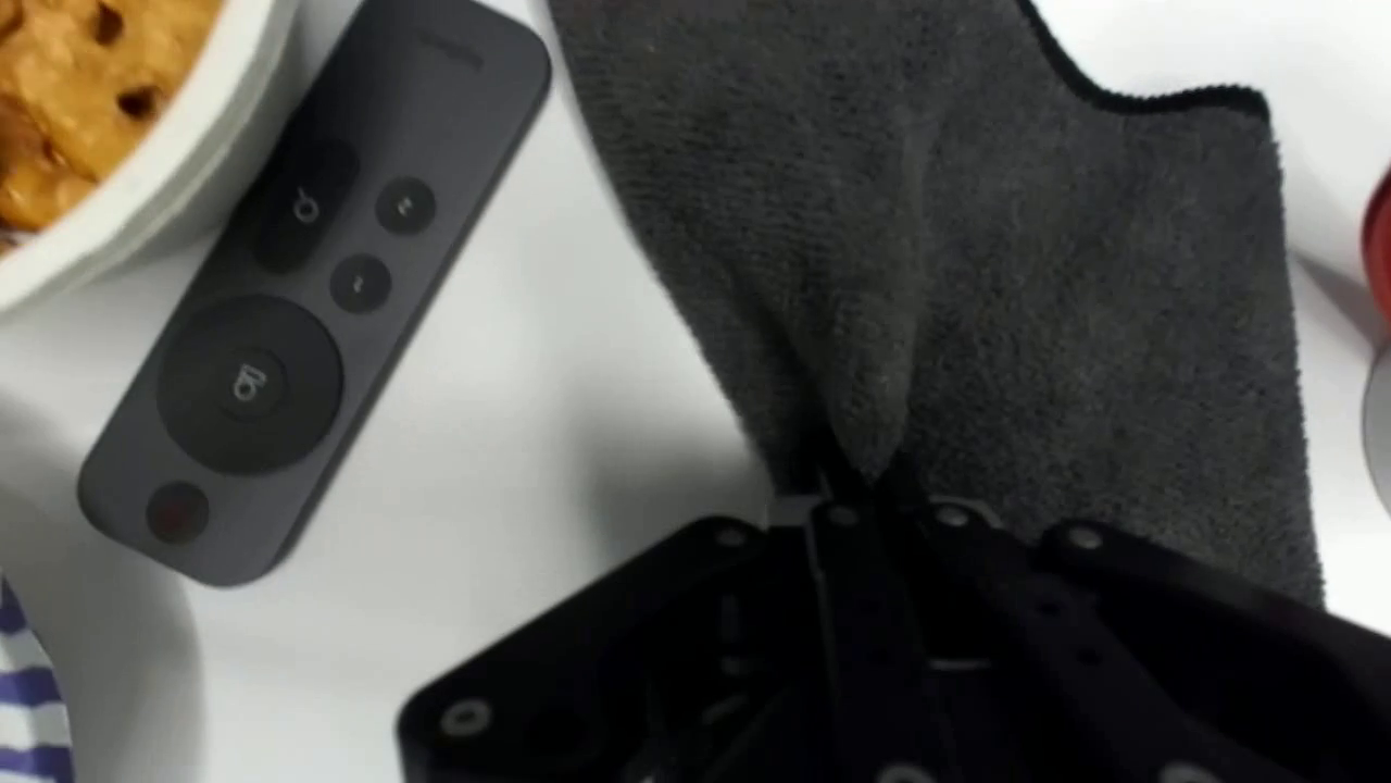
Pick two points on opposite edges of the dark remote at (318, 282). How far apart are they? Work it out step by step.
True size ≈ 4.7 cm
Edge pixels: (225, 229), (412, 336)
Size in pixels = √((412 - 225)² + (336 - 229)²) = 215 px
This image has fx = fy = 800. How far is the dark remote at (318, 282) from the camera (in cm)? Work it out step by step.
Distance = focal length · true size / size in pixels = 800 · 4.7 / 215 = 17.5 cm
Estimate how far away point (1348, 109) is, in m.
0.19
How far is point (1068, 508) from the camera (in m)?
0.17
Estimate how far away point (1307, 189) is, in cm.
18.8
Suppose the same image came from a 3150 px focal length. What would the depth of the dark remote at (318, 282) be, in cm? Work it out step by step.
Distance = focal length · true size / size in pixels = 3150 · 4.7 / 215 = 68.9 cm
